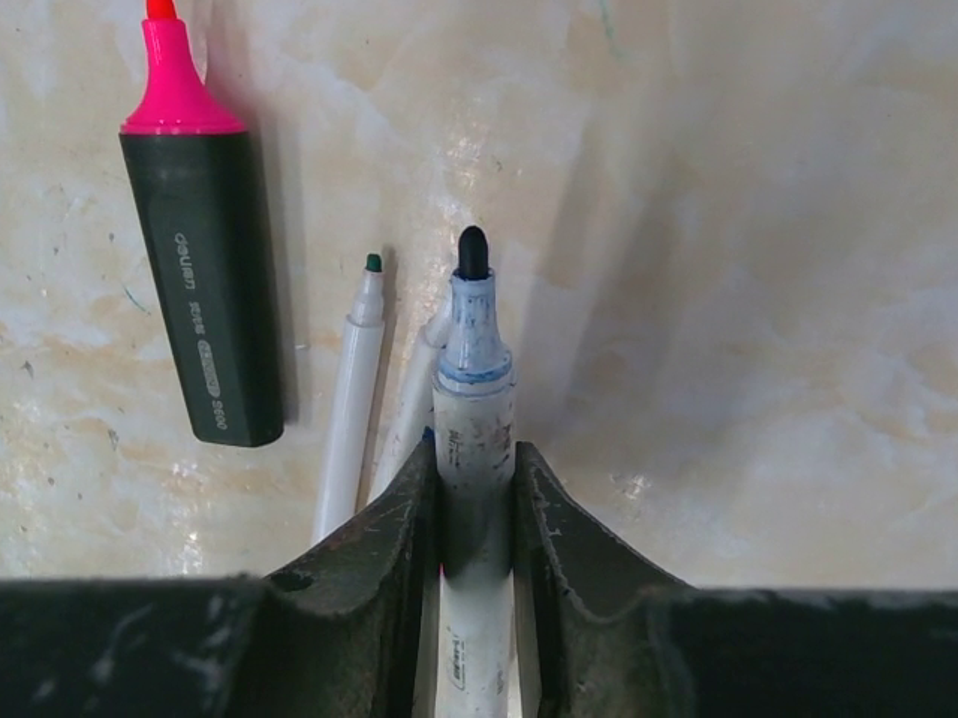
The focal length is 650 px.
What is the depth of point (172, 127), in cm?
12.9
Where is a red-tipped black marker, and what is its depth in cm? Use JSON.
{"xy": [183, 135], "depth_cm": 12.9}
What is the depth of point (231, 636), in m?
0.04
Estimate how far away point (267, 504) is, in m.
0.18
